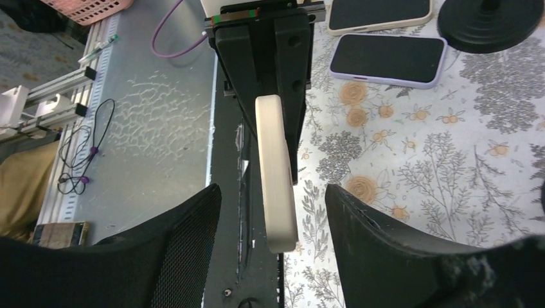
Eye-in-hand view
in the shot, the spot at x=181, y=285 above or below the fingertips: below
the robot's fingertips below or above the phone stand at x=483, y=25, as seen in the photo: below
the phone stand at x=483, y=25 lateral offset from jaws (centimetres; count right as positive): 27
